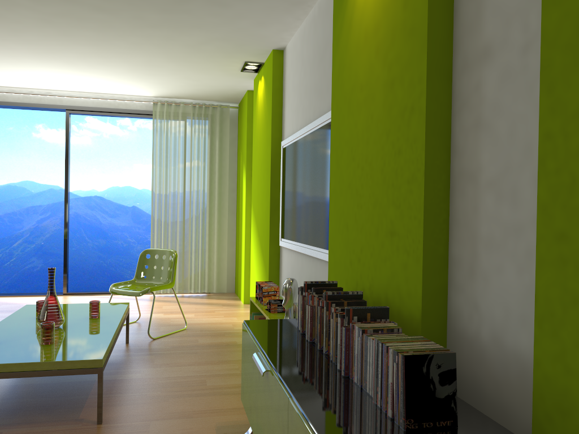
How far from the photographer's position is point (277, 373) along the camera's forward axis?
5.75ft

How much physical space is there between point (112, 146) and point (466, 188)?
1204 centimetres

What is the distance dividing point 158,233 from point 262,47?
3.13 metres

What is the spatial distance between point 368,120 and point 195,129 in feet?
15.8

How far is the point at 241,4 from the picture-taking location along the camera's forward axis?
3612 millimetres

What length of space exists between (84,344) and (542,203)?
2.61m

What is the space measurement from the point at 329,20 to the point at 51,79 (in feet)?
13.1

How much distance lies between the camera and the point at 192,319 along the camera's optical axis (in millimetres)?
5257

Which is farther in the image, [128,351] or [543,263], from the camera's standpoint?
[128,351]

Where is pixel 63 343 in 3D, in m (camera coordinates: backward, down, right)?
(-2.94, 0.74, -1.33)

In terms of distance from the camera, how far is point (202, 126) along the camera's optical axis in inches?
267

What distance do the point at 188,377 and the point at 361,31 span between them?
96.9 inches

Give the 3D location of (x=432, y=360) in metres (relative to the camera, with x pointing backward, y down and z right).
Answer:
(-1.32, 0.38, 0.38)

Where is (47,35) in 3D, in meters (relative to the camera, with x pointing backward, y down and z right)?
(-4.35, -1.57, -2.10)

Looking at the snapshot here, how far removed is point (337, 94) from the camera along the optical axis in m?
2.74

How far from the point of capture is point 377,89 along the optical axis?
2.21 m

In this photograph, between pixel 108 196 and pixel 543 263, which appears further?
pixel 108 196

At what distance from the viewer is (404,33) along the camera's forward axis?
1.95 meters

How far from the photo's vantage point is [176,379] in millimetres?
3381

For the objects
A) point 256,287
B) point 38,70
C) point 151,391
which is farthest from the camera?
point 38,70

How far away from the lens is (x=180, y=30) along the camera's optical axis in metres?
4.17

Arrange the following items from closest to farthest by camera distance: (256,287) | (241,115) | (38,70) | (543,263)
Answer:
(543,263), (256,287), (38,70), (241,115)

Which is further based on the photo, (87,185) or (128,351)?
(87,185)
